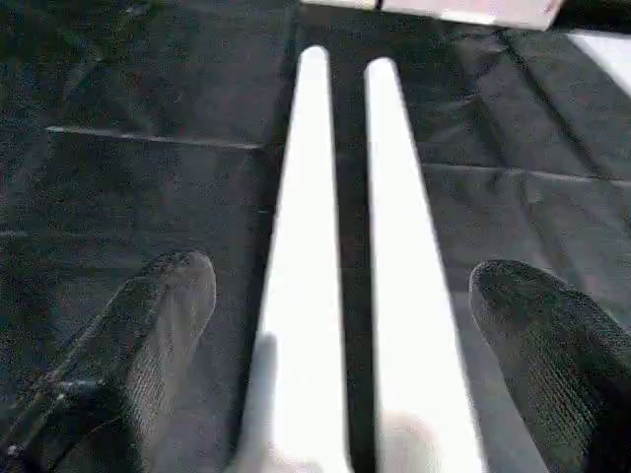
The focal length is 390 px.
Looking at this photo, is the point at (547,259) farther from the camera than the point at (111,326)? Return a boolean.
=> true
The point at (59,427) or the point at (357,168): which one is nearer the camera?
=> the point at (59,427)
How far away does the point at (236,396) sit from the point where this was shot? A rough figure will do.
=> 19 centimeters
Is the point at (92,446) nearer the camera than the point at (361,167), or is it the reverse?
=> the point at (92,446)
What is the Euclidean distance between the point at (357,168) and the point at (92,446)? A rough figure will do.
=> 27 centimeters
